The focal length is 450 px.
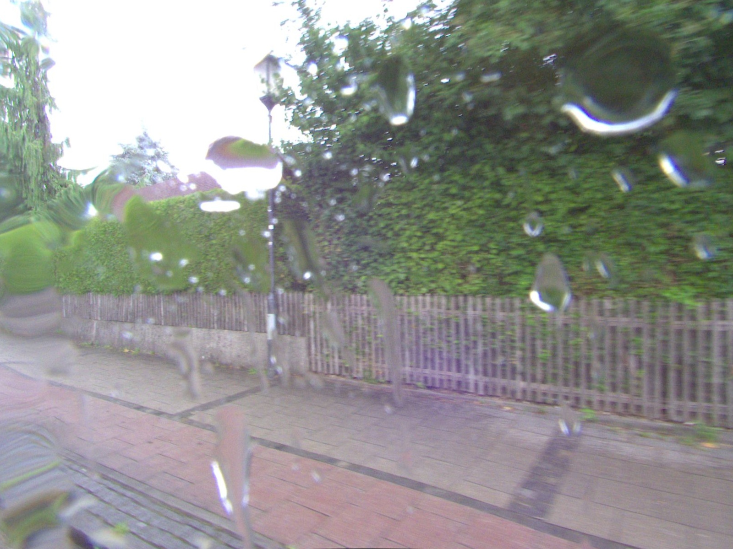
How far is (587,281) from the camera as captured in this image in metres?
4.06

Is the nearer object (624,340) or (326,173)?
(624,340)

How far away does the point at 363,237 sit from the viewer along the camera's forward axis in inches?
218

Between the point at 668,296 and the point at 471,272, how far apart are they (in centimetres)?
176

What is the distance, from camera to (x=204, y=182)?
43.0ft

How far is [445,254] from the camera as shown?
5.01 metres

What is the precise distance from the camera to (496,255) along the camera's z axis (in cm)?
461

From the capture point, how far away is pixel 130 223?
852cm

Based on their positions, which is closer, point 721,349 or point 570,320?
point 721,349

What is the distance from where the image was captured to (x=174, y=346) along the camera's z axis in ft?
25.1

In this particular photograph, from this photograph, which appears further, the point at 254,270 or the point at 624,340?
the point at 254,270

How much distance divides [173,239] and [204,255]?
3.00 feet

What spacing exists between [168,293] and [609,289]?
6.79 meters

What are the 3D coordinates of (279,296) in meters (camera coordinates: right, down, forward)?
(-1.20, 0.29, 6.22)

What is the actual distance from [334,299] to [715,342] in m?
4.00

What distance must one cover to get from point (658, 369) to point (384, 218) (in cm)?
313

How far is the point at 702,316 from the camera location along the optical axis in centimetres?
361

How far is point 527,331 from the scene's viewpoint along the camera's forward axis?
440cm

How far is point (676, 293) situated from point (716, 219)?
2.12 feet

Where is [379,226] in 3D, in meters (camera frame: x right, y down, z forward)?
(0.15, -0.54, 5.33)

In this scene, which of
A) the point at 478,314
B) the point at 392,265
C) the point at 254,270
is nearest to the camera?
the point at 478,314

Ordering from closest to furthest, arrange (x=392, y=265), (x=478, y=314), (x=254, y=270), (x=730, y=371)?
(x=730, y=371) < (x=478, y=314) < (x=392, y=265) < (x=254, y=270)

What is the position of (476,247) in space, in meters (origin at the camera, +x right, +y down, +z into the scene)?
(1.13, -0.27, 4.65)
